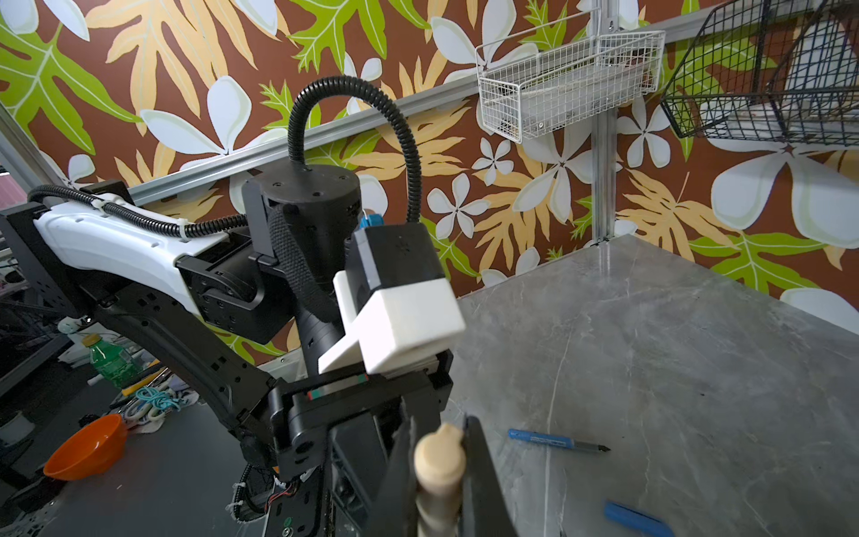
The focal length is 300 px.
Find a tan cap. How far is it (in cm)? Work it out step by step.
Pixel: (439, 459)
Edge pixels: (416, 479), (463, 479)
Apparent size = 463 - 416 = 47 px
True size ~ 1.1 cm
Distance = focal length * true size / apparent size = 300 * 1.1 / 47 = 7.0 cm
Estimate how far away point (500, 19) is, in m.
0.562
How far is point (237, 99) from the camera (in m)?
0.512
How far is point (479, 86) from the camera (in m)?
0.570
